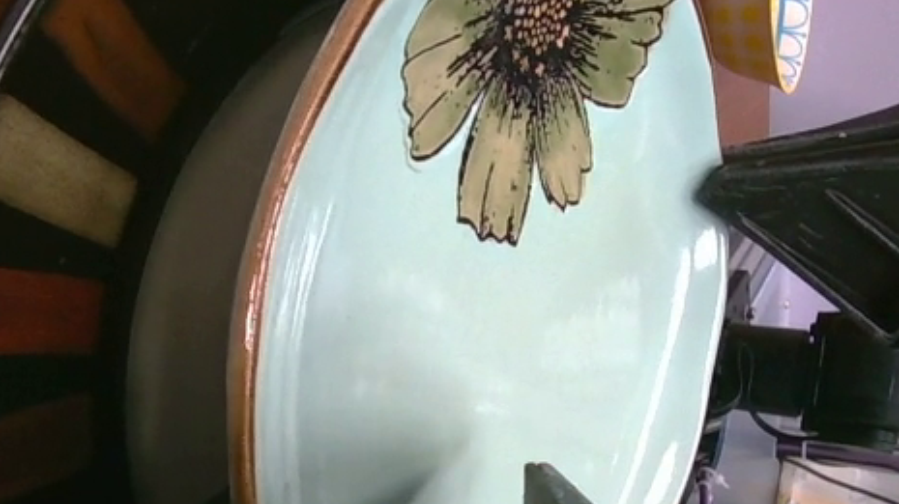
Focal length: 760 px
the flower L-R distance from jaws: 2.9 centimetres right
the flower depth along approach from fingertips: 7.8 centimetres
